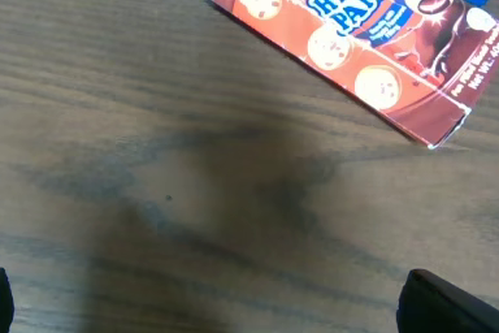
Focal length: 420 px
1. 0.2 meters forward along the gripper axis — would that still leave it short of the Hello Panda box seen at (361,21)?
nope
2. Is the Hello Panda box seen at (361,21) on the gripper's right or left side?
right
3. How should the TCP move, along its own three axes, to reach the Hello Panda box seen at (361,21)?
right by 0.076 meters, up by 0.036 meters and forward by 0.134 meters
